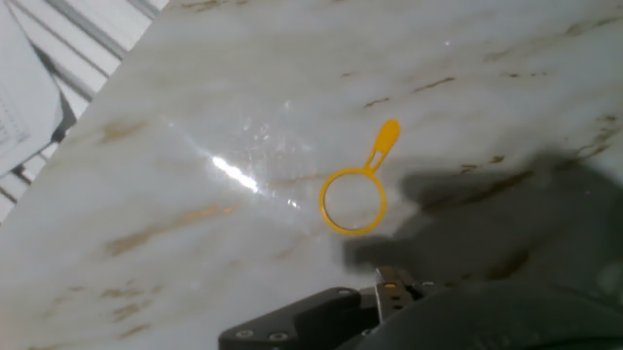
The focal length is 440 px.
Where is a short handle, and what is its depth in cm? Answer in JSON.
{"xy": [390, 130], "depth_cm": 39.4}
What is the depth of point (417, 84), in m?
0.39
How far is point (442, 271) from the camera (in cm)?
39.6
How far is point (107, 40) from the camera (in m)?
0.39
